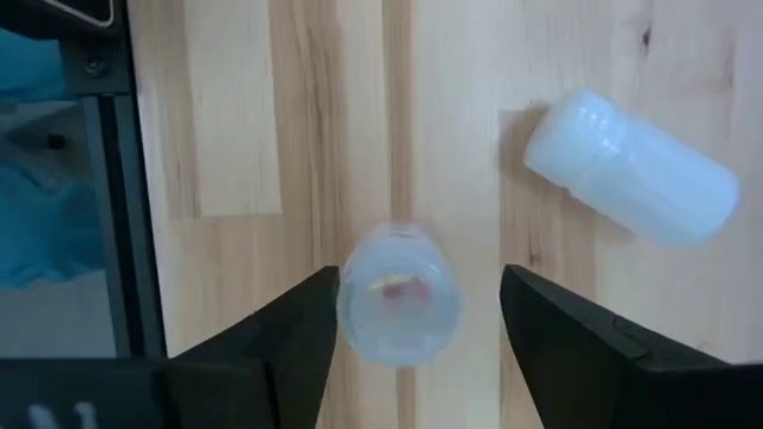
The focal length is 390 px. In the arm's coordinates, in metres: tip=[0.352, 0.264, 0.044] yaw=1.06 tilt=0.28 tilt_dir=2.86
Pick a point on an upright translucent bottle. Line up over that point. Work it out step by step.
Upright translucent bottle: at (399, 309)
Spot straight below the gripper: (422, 282)
Error right in the image ≈ -0.006 m
Error up in the image ≈ -0.005 m
Image right, in the arm's axes = (cos(yaw), sin(yaw)) = (cos(1.06), sin(1.06)) = (0.489, 0.872)
Image up, in the arm's axes = (-sin(yaw), cos(yaw)) = (-0.872, 0.489)
Move = error right × image right + error up × image up = -0.006 × (0.489, 0.872) + (-0.005) × (-0.872, 0.489) = (0.001, -0.008) m
New position = tip + move = (0.352, 0.264) + (0.001, -0.008) = (0.353, 0.256) m
Length of the move = √(0.001² + (-0.008)²) = 0.008 m
Lined up before the move (within 0.02 m)? 0.008 < 0.02, so yes
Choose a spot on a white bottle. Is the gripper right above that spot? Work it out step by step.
White bottle: at (632, 168)
Spot straight below the gripper: (422, 282)
Error right in the image ≈ 0.067 m
Error up in the image ≈ 0.033 m
Image right, in the arm's axes = (cos(yaw), sin(yaw)) = (cos(1.06), sin(1.06)) = (0.489, 0.872)
Image up, in the arm's axes = (-sin(yaw), cos(yaw)) = (-0.872, 0.489)
Move = error right × image right + error up × image up = 0.067 × (0.489, 0.872) + 0.033 × (-0.872, 0.489) = (0.004, 0.075) m
New position = tip + move = (0.352, 0.264) + (0.004, 0.075) = (0.356, 0.339) m
Length of the move = √(0.004² + 0.075²) = 0.075 m
Lined up (within 0.02 m)? 0.075 ≥ 0.02, so no
